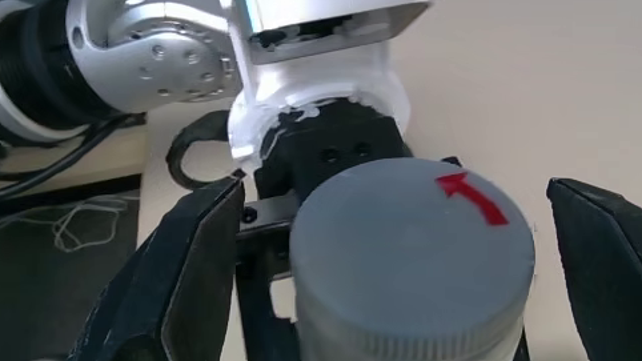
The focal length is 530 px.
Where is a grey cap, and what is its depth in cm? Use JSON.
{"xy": [412, 253], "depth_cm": 10.4}
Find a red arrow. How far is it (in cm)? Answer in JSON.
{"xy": [450, 181], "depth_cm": 11.8}
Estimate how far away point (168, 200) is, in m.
0.409
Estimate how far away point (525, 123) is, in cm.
47.2
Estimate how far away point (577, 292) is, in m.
0.106
